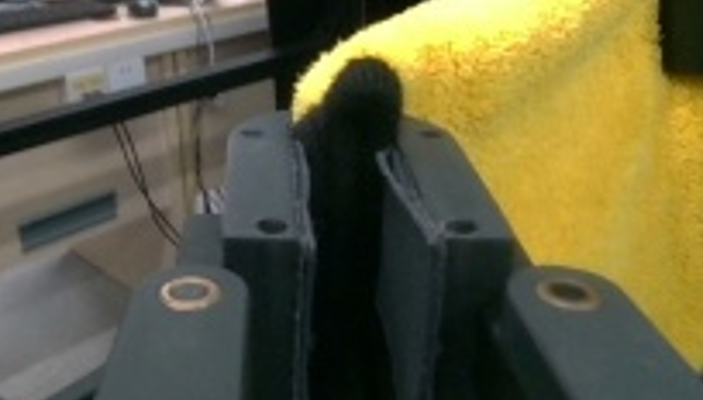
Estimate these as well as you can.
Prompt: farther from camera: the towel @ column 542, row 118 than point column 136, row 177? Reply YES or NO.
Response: NO.

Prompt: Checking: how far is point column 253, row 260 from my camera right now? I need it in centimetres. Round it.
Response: 8cm.

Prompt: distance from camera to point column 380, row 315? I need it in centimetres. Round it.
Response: 10cm.

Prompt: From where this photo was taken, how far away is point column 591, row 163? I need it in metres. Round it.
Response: 0.17m.

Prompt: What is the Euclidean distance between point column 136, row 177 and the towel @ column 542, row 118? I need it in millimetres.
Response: 1460mm.

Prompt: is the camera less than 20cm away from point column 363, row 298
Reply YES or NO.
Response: YES.

